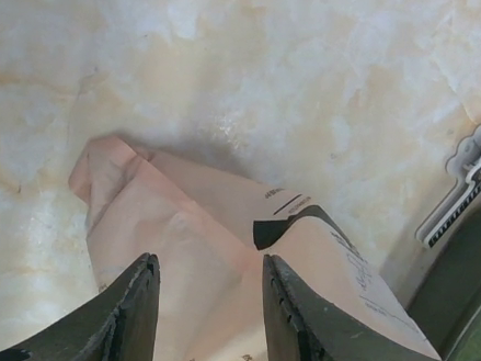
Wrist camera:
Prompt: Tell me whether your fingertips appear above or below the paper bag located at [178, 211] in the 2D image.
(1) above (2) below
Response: (2) below

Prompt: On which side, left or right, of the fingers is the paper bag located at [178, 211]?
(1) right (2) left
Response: (2) left

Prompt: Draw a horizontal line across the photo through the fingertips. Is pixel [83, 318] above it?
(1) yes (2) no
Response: (2) no

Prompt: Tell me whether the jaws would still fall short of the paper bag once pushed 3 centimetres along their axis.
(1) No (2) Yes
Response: (2) Yes

